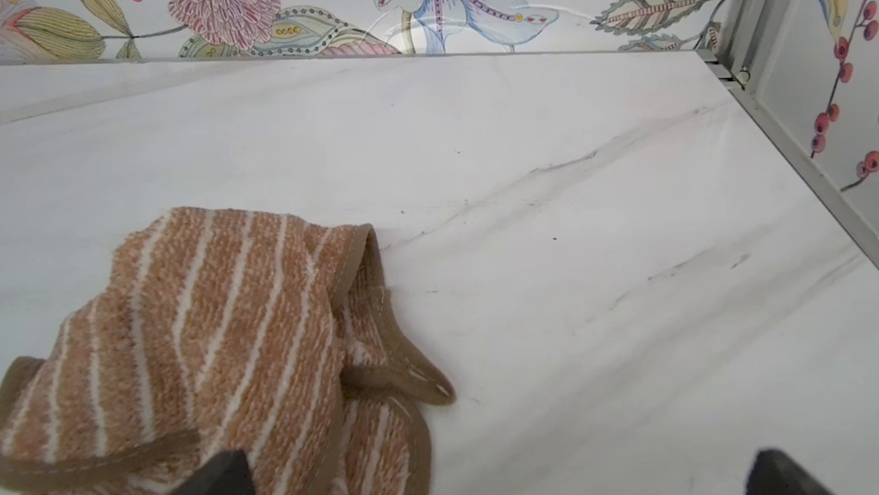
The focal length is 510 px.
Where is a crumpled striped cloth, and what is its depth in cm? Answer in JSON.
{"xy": [208, 356], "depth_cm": 15.6}
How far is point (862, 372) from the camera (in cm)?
22.2
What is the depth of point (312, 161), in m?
0.318
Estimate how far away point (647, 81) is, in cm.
40.7
